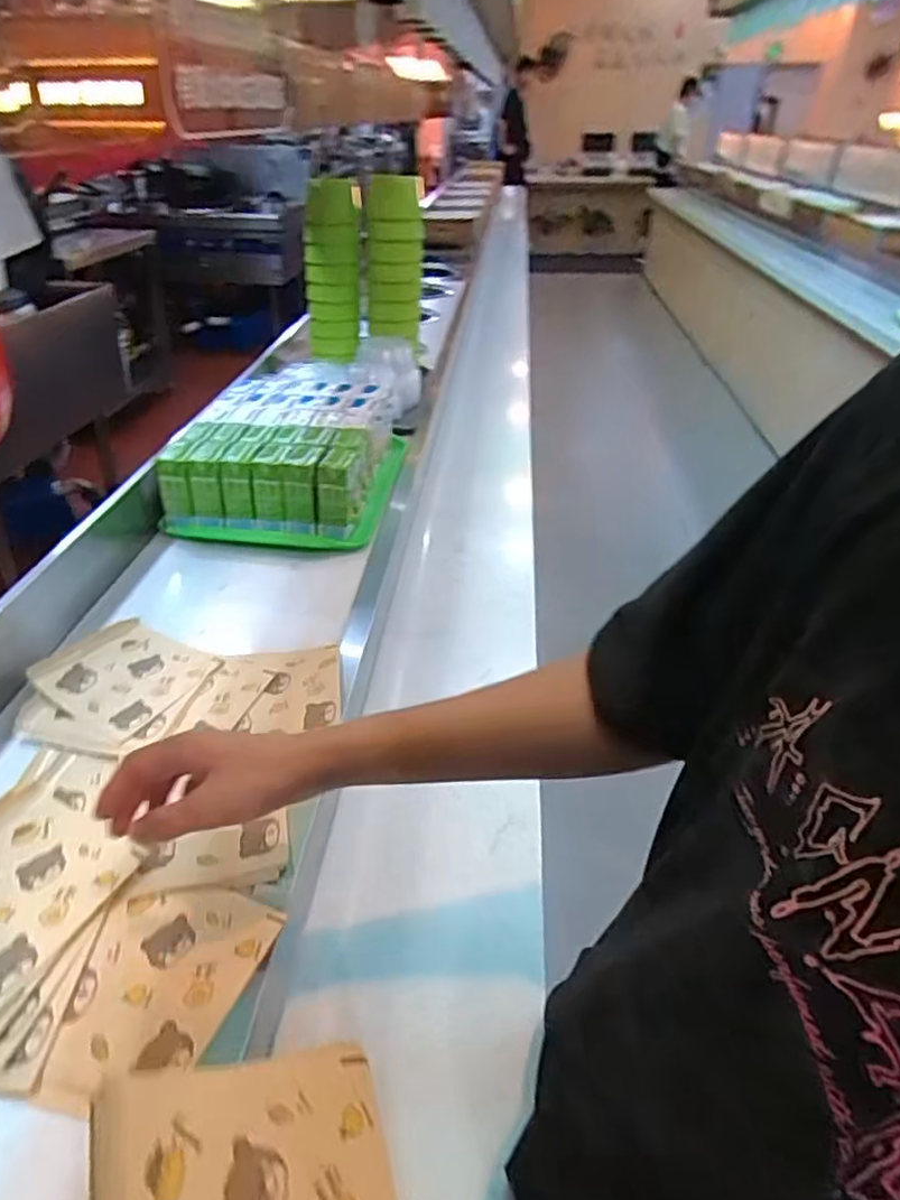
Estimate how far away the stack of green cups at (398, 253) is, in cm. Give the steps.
Edge pixels: (394, 174), (394, 338)
Real size ≈ 31.5 cm
Size in the image = 338 - 174 = 164 px
Focal length ≈ 700 px
Depth = focal length × real size / size in the image = 700 × 31.5 / 164 = 134.5 cm
